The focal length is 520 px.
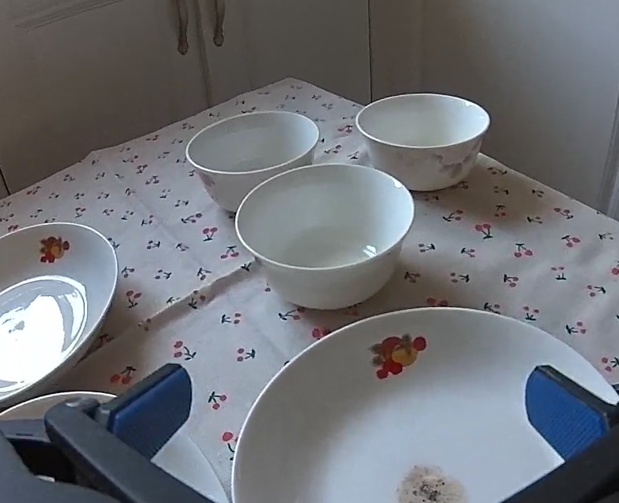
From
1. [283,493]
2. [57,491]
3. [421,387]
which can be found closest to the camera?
[57,491]

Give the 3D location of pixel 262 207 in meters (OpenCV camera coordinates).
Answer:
(-0.031, -0.029, 0.345)

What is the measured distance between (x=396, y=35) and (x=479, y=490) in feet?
3.051

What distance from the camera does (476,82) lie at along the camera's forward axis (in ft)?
2.828

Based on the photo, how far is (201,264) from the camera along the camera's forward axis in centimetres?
37.6

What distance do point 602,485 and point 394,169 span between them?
13.77 inches

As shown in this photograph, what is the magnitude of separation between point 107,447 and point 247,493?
0.138m

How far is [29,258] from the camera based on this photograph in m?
0.381

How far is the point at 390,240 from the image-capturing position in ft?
1.101

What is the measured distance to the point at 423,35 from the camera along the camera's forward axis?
90.7cm

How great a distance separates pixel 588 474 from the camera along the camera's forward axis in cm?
6.6

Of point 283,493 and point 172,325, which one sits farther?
point 172,325

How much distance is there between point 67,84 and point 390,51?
629mm

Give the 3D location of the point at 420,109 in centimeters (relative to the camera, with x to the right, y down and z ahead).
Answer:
(9.9, -12.9, 45.3)

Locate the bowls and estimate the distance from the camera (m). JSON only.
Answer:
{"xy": [323, 232], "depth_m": 0.365}

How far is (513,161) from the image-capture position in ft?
2.871

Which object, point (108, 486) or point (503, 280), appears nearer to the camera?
point (108, 486)

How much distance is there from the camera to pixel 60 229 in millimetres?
381
